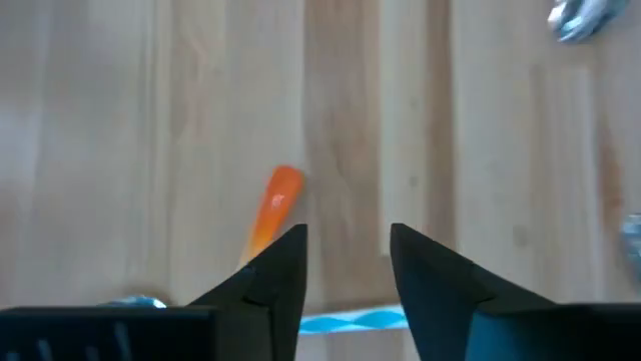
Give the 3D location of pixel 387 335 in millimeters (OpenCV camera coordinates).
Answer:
(33, 78, 167)

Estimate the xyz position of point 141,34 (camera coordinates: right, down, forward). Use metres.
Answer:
(-0.096, -0.079, 0.171)

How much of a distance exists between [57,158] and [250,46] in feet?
0.373

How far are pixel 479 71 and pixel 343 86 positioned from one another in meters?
0.079

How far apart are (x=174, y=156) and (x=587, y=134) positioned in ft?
0.754

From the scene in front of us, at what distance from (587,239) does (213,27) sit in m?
0.237

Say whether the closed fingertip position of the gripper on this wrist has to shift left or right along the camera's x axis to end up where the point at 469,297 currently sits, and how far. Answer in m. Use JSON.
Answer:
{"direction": "right", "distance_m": 0.018}

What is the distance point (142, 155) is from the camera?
165 millimetres

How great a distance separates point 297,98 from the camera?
17.4 cm

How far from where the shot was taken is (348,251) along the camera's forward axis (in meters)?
0.169

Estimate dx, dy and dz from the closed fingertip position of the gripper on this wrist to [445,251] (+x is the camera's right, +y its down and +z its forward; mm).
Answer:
(21, -2, -27)

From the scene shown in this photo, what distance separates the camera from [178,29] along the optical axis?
0.172 m

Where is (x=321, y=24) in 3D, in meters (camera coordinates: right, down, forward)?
(-0.001, -0.088, 0.179)

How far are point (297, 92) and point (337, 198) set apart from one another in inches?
2.36

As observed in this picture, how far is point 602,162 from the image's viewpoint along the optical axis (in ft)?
0.604

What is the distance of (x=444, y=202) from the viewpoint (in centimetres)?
17.5

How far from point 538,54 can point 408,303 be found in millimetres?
177

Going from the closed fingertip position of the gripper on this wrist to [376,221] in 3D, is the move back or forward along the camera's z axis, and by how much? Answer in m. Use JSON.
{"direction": "forward", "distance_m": 0.062}

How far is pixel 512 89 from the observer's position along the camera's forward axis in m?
0.184

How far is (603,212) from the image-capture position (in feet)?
0.596

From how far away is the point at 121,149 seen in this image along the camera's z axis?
0.540ft

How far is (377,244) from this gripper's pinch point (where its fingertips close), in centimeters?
6.5
